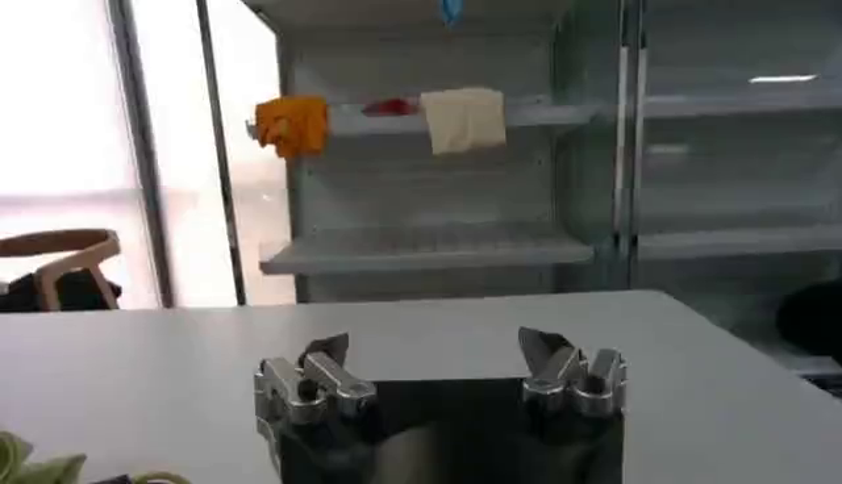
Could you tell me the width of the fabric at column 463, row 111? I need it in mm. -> 191
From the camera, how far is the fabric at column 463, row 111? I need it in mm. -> 1093
